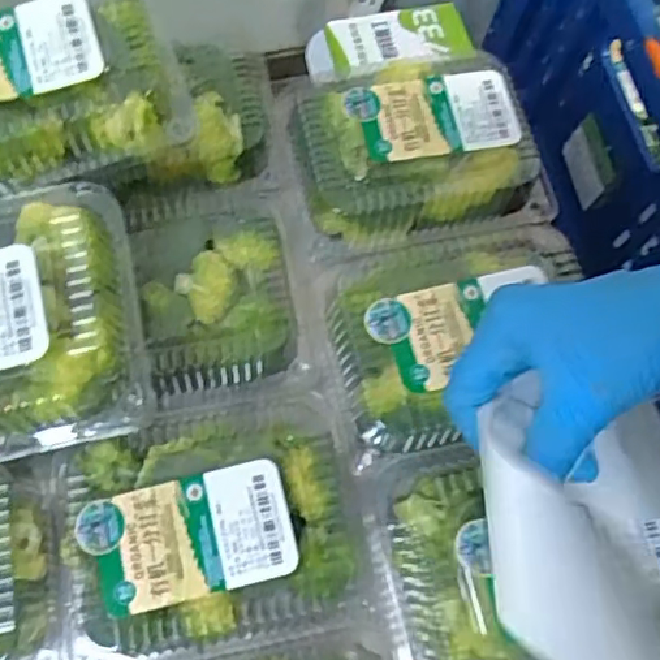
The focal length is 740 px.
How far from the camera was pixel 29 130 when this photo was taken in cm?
38.8

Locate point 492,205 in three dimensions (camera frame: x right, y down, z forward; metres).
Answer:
(0.110, -0.086, 0.514)

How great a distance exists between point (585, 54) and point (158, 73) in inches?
14.42

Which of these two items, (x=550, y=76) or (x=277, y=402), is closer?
(x=277, y=402)

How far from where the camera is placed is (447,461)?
1.493ft

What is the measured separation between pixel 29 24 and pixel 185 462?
0.264 meters

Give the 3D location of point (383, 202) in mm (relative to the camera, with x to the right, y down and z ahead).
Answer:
(35, -84, 490)

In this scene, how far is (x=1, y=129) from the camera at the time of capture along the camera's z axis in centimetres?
38.4

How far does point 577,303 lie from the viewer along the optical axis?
14.04 inches

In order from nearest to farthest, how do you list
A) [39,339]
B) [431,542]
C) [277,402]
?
[39,339], [431,542], [277,402]

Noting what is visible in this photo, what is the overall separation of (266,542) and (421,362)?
0.440ft

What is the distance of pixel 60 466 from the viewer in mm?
434

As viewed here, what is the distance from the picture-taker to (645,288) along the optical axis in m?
0.351

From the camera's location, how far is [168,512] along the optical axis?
0.407m

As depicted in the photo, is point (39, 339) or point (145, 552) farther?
point (145, 552)

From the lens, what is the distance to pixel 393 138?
495mm

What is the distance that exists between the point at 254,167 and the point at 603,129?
0.278 metres

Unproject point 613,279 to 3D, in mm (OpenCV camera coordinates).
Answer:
(132, -25, 363)

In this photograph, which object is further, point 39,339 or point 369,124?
point 369,124

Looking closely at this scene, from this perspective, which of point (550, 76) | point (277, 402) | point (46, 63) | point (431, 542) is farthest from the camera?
point (550, 76)

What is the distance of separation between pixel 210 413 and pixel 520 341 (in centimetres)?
21.0

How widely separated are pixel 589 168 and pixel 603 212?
0.133 feet

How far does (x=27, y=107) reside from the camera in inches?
15.13
